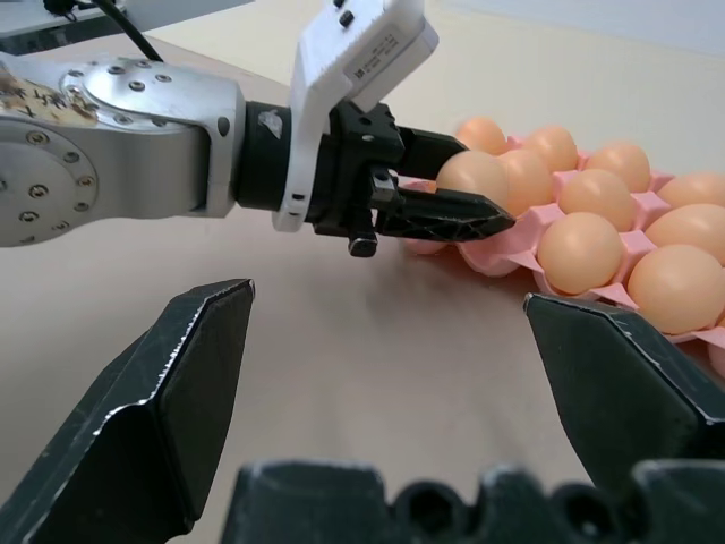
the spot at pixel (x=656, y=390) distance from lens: 6.4 centimeters.
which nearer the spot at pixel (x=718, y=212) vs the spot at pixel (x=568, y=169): The spot at pixel (x=718, y=212).
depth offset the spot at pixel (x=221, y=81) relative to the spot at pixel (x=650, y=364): 12.7 centimeters.
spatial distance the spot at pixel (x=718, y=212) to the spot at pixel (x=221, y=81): 25.6 centimeters.
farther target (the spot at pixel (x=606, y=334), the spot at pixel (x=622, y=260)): The spot at pixel (x=622, y=260).
